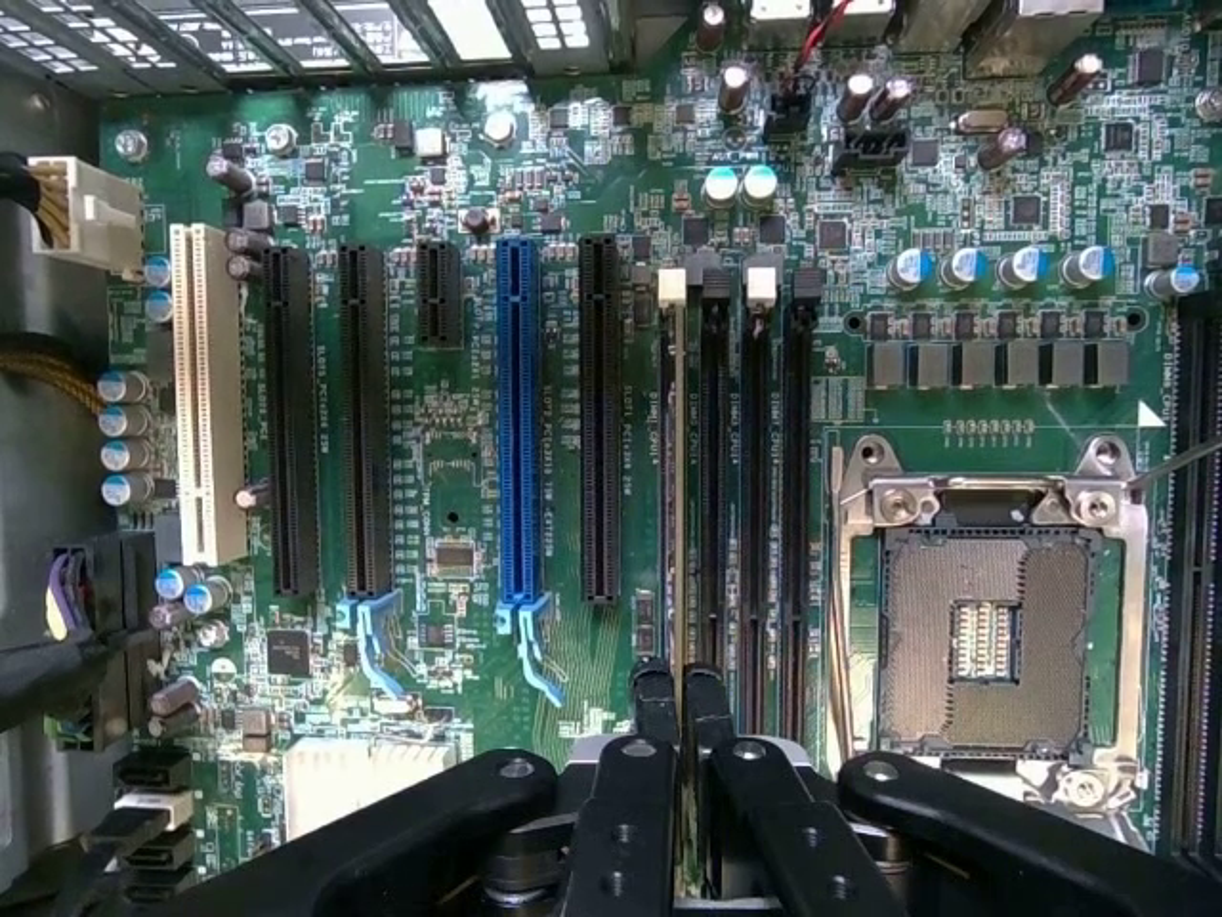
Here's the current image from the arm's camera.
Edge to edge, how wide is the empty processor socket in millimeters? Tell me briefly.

About 49 mm across.

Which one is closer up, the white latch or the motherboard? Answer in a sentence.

The white latch is in front.

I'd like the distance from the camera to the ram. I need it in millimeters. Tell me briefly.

Looks like 189 mm.

